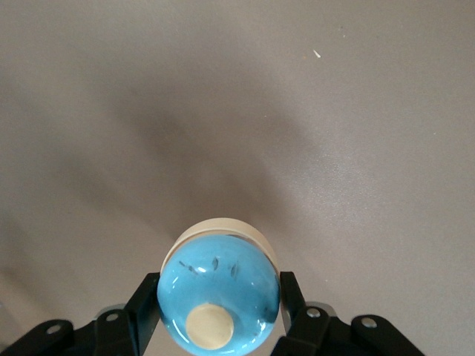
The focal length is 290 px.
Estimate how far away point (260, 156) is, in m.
0.21
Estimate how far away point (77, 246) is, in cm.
22.9
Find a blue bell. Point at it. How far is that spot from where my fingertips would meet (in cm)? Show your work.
Where the fingertips would meet: pixel (220, 283), depth ≈ 16.4 cm
Blue bell: pixel (220, 300), depth ≈ 11.7 cm
Ahead = object depth − fingertip depth = 11.7 − 16.4 = -4.7 cm
Right of the fingertips ≈ 0.3 cm
Down from the fingertips ≈ -1.0 cm
Straight-line distance = √(ahead² + right² + down²) = √((-4.7)² + 0.3² + (-1.0)²) = 4.8 cm
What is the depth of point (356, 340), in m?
0.10
